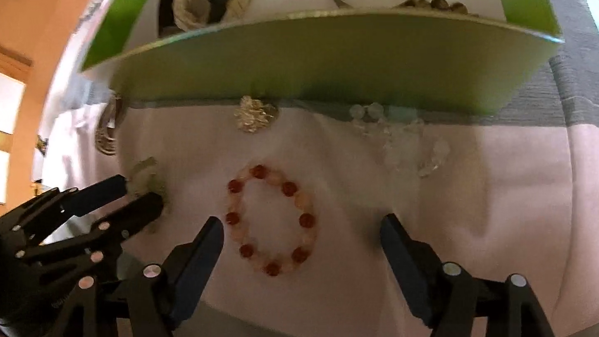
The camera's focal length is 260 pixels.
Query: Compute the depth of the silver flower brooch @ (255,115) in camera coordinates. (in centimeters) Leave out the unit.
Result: 14.1
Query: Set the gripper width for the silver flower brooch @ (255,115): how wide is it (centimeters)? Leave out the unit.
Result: 2.3
